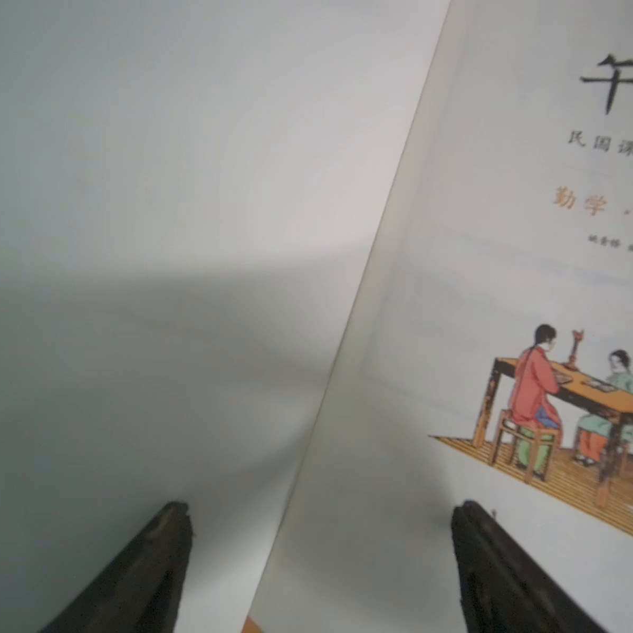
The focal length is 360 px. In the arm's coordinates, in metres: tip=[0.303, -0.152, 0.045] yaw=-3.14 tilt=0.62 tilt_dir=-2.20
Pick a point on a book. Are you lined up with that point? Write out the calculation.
Book: at (579, 370)
Where the gripper would land if lowered straight down: (289, 474)
Offset right in the picture ≈ 0.075 m
Offset up in the picture ≈ 0.035 m
Picture right, in the arm's axes = (cos(yaw), sin(yaw)) = (cos(-3.14), sin(-3.14)) = (-1.000, -0.002)
Picture up, in the arm's axes = (-sin(yaw), cos(yaw)) = (0.002, -1.000)
Move = offset right * picture right + offset up * picture up = 0.075 * (-1.000, -0.002) + 0.035 * (0.002, -1.000) = (-0.075, -0.035) m
Goal = tip + move = (0.303, -0.152) + (-0.075, -0.035) = (0.228, -0.187) m
Length of the move = sqrt((-0.075)^2 + (-0.035)^2) = 0.083 m
Lined up (within 0.02 m)? 0.083 >= 0.02, so no
